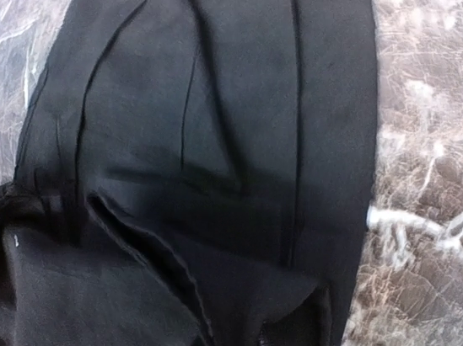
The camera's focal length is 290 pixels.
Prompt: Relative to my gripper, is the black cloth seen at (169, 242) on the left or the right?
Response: Left.

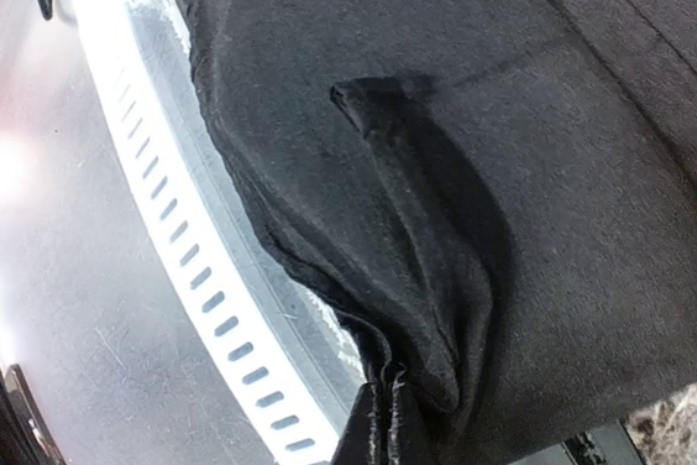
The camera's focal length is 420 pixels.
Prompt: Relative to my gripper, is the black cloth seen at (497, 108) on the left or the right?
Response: Right.

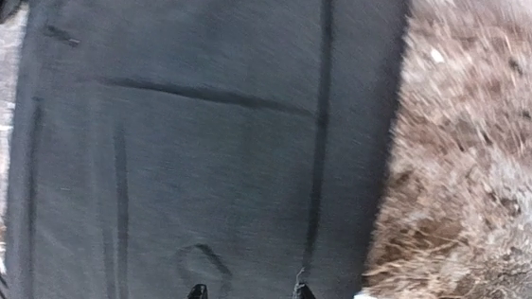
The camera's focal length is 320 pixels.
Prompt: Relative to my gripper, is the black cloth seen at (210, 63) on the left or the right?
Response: Left.

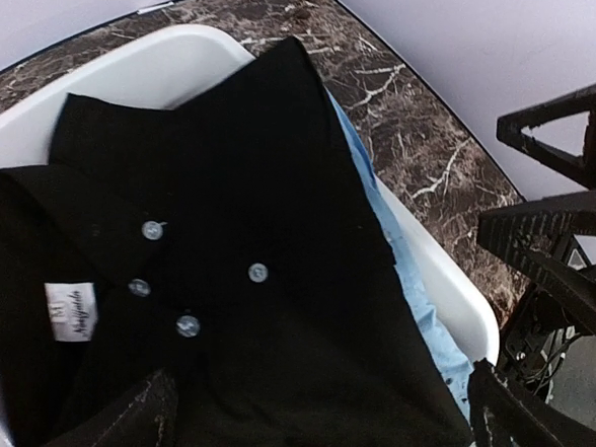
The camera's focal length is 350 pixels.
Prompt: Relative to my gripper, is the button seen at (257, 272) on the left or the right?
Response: Left.

